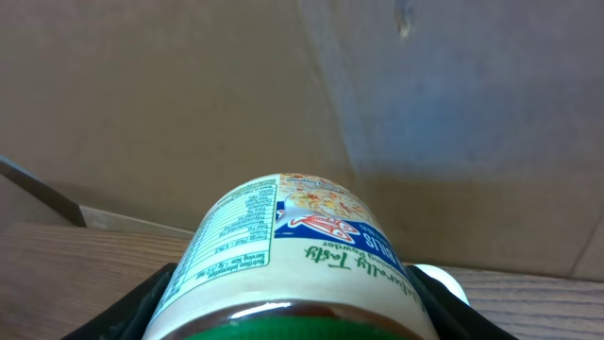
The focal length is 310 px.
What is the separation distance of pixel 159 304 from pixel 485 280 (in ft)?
0.876

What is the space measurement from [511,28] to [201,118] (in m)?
0.191

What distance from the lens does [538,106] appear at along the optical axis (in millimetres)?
142

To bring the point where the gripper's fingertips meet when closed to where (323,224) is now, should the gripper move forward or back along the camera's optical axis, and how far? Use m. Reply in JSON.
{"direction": "back", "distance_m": 0.022}

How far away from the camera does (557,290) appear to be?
0.229 meters

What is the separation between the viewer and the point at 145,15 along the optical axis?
17.1 centimetres

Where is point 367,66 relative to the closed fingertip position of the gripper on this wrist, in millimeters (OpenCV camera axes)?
(34, -86, 58)

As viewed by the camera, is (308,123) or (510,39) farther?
(308,123)

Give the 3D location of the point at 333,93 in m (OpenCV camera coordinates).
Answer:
(0.019, -0.042, 0.173)

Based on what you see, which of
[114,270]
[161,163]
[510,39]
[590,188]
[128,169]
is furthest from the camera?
[114,270]

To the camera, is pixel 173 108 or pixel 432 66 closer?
pixel 432 66

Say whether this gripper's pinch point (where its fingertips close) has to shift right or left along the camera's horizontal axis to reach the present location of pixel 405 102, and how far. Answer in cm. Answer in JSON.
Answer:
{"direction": "right", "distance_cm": 5.7}

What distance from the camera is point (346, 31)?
0.468 ft

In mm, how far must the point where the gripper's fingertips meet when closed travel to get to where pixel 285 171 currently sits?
155

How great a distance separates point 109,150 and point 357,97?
281 mm

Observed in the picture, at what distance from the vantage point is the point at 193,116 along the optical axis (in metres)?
0.229

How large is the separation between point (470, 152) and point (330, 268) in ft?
0.486

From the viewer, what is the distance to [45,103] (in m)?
0.290

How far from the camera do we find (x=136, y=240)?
443 millimetres

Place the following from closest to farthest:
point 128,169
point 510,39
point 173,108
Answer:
point 510,39 < point 173,108 < point 128,169

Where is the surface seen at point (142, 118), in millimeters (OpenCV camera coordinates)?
(-130, -41, 254)

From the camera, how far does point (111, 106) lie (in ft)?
0.832

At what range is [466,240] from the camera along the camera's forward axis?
0.791 ft

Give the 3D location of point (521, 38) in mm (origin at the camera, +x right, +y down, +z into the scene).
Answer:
(90, -53, 123)

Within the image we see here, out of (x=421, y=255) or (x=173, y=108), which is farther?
(x=421, y=255)

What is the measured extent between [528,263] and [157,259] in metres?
0.406

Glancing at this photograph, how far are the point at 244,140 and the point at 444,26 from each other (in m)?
0.150
